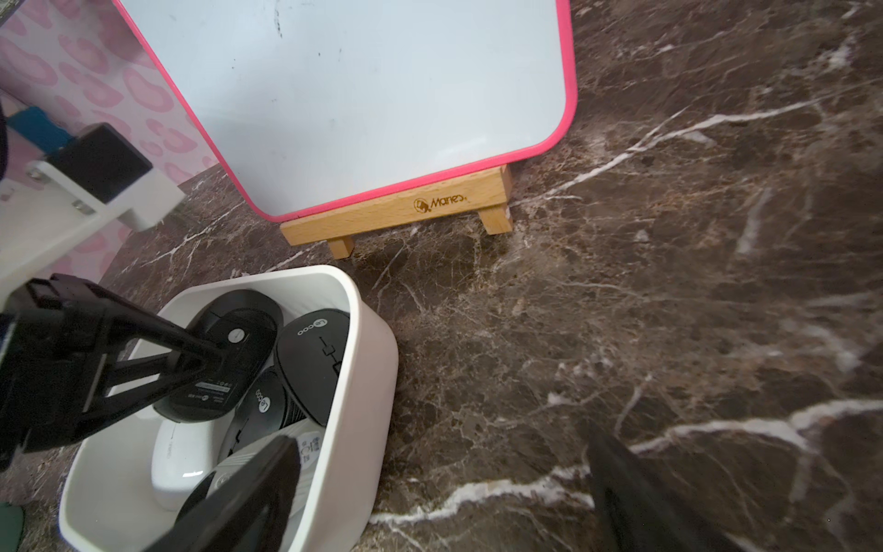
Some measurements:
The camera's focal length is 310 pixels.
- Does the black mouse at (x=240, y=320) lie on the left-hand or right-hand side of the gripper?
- left
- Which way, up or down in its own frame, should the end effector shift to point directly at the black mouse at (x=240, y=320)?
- down
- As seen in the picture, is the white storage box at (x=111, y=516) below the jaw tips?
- yes
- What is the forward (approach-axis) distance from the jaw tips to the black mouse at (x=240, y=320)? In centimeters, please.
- 12.2cm
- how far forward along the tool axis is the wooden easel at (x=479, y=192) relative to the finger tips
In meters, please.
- 0.128m
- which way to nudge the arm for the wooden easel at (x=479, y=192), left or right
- right
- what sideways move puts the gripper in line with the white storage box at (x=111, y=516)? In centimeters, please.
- left by 21.9cm
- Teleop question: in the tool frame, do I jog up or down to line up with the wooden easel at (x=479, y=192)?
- up
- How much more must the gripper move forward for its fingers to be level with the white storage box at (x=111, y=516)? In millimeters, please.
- 54mm
